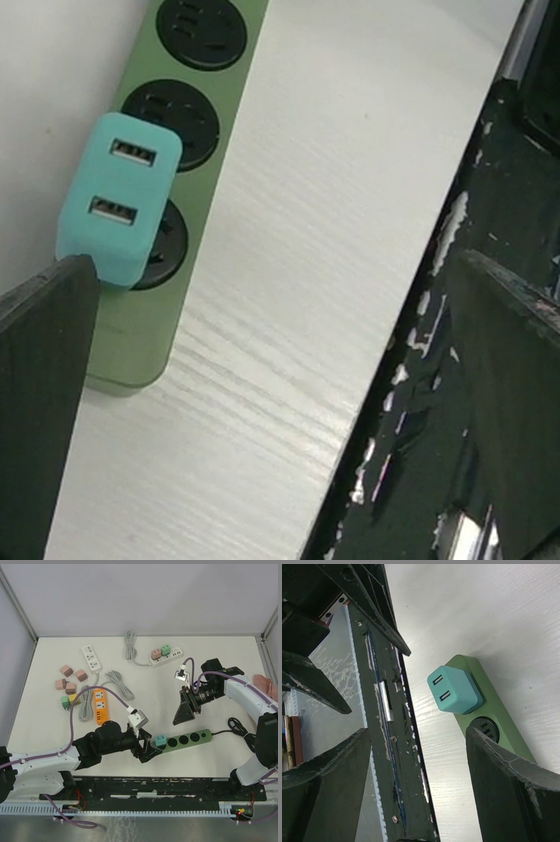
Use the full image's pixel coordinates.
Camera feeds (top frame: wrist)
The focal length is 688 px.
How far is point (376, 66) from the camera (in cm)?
33.5
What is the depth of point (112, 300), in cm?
22.1
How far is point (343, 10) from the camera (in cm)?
33.9
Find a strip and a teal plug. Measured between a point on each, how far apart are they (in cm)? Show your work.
Strip: pixel (214, 37), depth ≈ 26.9 cm
Teal plug: pixel (115, 204), depth ≈ 18.5 cm
Offset in the image plane ≈ 6.5 cm
Depth offset = 26.9 − 18.5 = 8.4 cm
Distance = √(offset in the image plane² + depth offset²) = √(6.5² + 8.4²) = 10.6 cm
